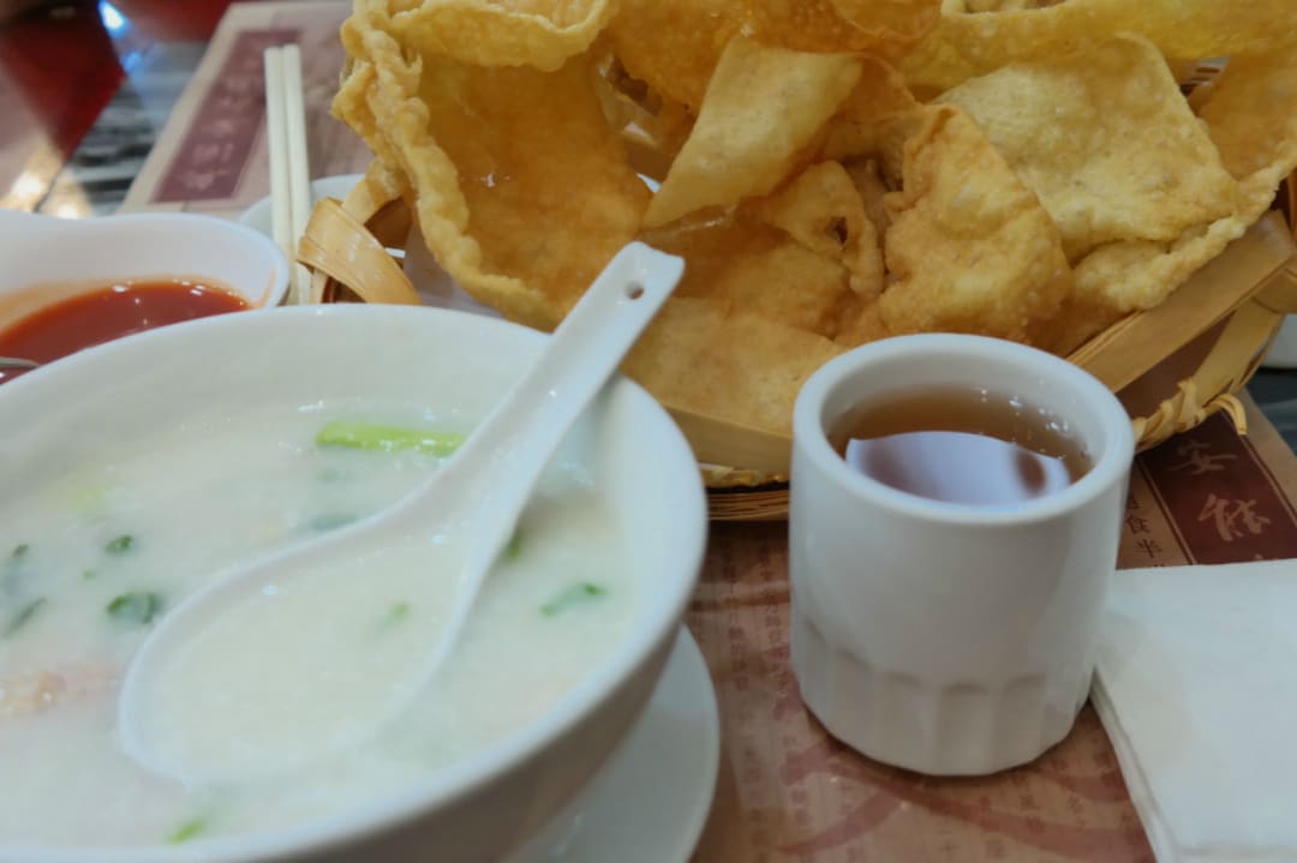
[request] Figure out the length of the soup spoon in bowl seen at (422, 546). Report lengths in millimetres.
[reply] About 129 millimeters.
[request] What's the actual width across the chopped green onion seen at (387, 438), in millimetres?
[reply] About 5 millimeters, judging by the image.
[request] How far apart, point to point, are the chopstick seen at (287, 160) and the soup spoon in bowl seen at (422, 546), in millimetres?
[reply] I'd say 246 millimeters.
